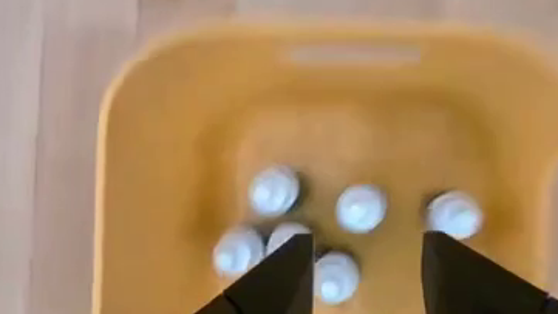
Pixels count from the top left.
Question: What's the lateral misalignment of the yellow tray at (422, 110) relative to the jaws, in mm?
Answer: Right: 30 millimeters.

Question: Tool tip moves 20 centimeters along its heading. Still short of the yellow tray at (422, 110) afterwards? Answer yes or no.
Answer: No.

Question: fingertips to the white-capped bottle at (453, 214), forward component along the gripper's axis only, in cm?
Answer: 6.6 centimeters.

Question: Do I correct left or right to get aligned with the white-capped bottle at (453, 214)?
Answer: Right.

